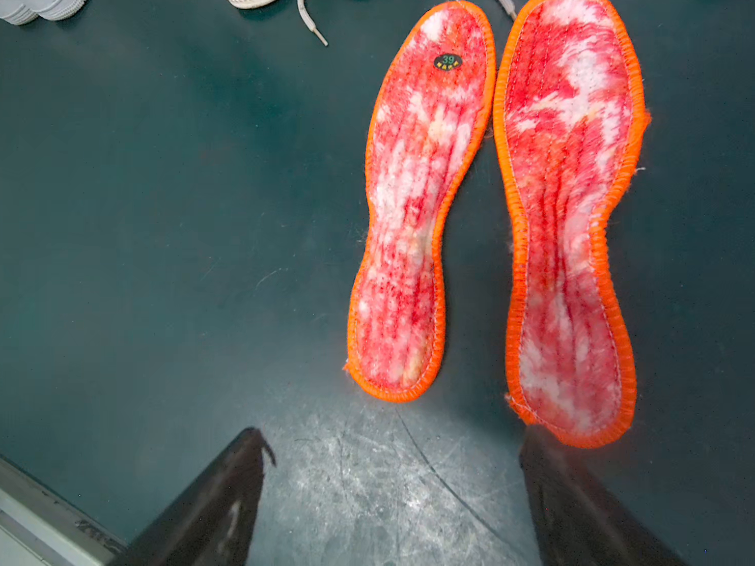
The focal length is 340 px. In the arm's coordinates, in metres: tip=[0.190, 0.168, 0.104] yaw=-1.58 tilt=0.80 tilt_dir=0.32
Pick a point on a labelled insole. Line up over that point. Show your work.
Labelled insole: pixel (404, 209)
Going straight down, the gripper lands at: (451, 409)
Error right in the picture: about -0.020 m
Error up in the picture: about 0.104 m
Picture right, in the arm's axes = (cos(yaw), sin(yaw)) = (cos(-1.58), sin(-1.58)) = (-0.009, -1.000)
Picture up, in the arm's axes = (-sin(yaw), cos(yaw)) = (1.000, -0.009)
Move = error right * picture right + error up * picture up = -0.020 * (-0.009, -1.000) + 0.104 * (1.000, -0.009) = (0.104, 0.019) m
Goal = tip + move = (0.190, 0.168) + (0.104, 0.019) = (0.294, 0.187) m
Length of the move = sqrt(0.104^2 + 0.019^2) = 0.106 m
Already lined up (within 0.02 m)? 0.106 >= 0.02, so no
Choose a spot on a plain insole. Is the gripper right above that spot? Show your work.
Plain insole: pixel (571, 219)
Going straight down, the gripper lands at: (451, 409)
Error right in the picture: about 0.067 m
Error up in the picture: about 0.090 m
Picture right, in the arm's axes = (cos(yaw), sin(yaw)) = (cos(-1.58), sin(-1.58)) = (-0.009, -1.000)
Picture up, in the arm's axes = (-sin(yaw), cos(yaw)) = (1.000, -0.009)
Move = error right * picture right + error up * picture up = 0.067 * (-0.009, -1.000) + 0.090 * (1.000, -0.009) = (0.089, -0.068) m
Goal = tip + move = (0.190, 0.168) + (0.089, -0.068) = (0.279, 0.100) m
Length of the move = sqrt(0.089^2 + (-0.068)^2) = 0.112 m
Lined up (within 0.02 m)? 0.112 >= 0.02, so no
